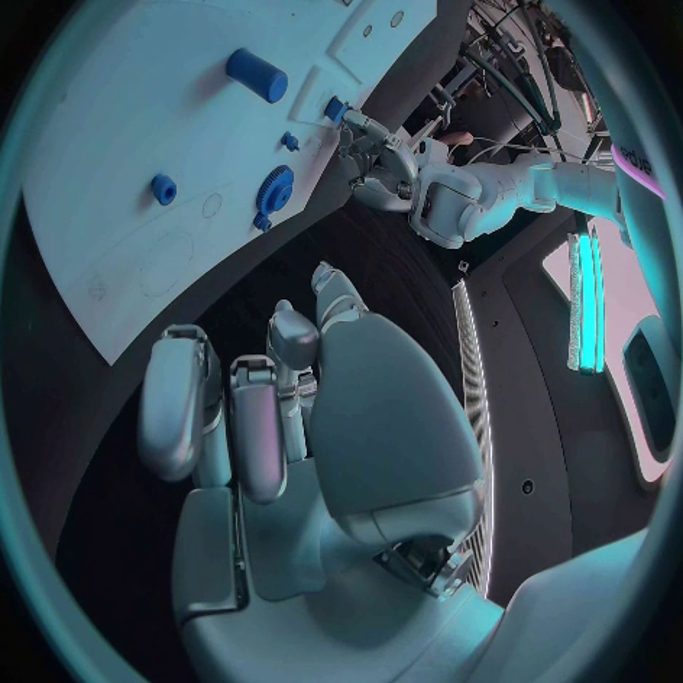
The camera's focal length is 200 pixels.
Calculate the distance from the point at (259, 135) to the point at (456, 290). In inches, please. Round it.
It's about 143 inches.
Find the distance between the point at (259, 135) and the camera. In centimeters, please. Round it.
About 13 centimeters.
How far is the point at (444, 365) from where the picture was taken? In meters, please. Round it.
About 1.90 meters.
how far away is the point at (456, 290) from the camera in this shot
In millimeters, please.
The camera is 3048 millimeters from the point at (456, 290).
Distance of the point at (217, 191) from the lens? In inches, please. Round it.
6 inches, roughly.
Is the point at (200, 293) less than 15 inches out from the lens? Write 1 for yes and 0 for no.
1
